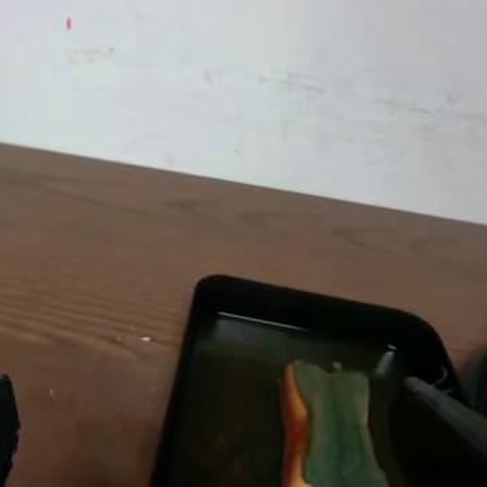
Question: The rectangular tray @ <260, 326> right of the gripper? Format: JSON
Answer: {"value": true}

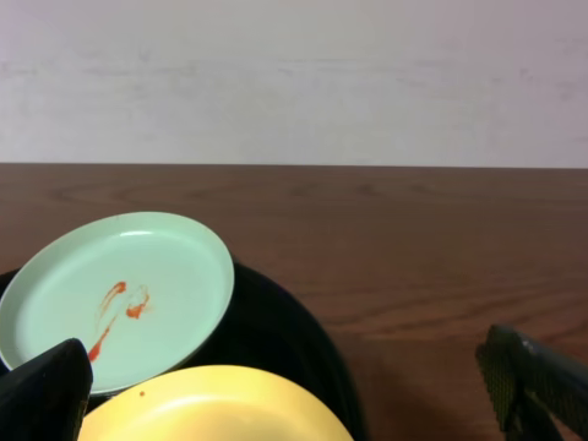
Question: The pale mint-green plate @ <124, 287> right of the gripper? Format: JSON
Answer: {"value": false}

